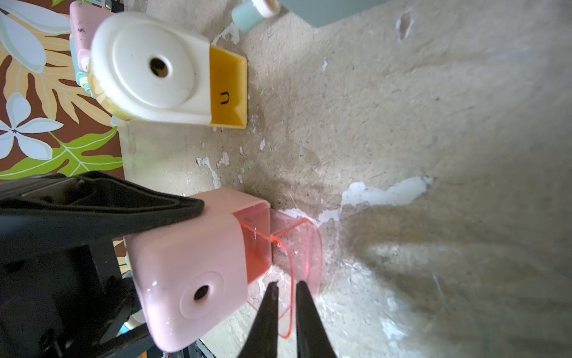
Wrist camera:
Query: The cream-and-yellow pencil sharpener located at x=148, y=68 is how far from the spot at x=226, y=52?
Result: Around 5.7 centimetres
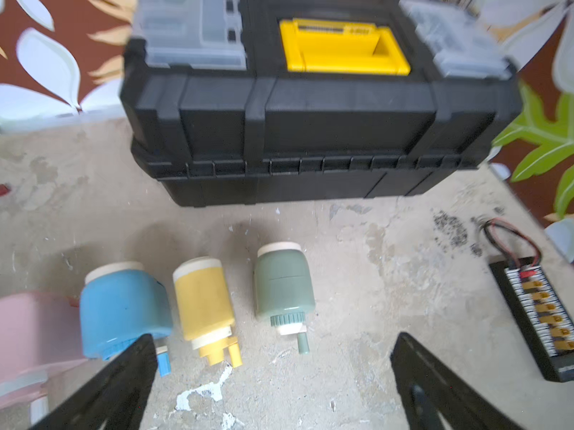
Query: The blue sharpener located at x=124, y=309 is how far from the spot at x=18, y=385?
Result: Around 8.5 centimetres
